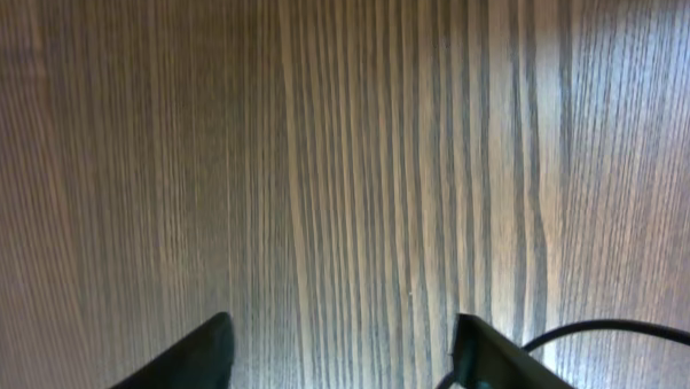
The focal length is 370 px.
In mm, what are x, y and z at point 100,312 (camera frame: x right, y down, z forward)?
(-135, 65, 205)

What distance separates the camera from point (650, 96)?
0.190m

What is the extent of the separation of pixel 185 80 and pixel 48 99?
0.230 feet

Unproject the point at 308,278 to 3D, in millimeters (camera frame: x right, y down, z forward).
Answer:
(-20, 46, 203)

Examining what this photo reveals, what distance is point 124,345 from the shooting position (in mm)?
208

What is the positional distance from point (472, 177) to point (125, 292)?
198mm

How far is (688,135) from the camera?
193 millimetres

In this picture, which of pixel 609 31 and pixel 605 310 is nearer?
pixel 609 31

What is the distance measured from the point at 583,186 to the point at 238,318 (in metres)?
0.201

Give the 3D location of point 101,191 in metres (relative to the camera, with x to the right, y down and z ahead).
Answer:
(-0.128, -0.002, 0.195)

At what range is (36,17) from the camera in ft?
0.599

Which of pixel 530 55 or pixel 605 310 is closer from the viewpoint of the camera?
pixel 530 55

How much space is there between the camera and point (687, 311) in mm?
208

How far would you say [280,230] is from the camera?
199 mm

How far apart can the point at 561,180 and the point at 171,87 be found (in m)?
0.208

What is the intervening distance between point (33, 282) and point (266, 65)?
0.567 feet

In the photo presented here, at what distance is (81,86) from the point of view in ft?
0.615

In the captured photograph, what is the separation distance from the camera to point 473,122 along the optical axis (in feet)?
0.627

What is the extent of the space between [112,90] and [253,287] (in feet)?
0.409

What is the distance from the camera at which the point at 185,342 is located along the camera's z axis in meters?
0.074
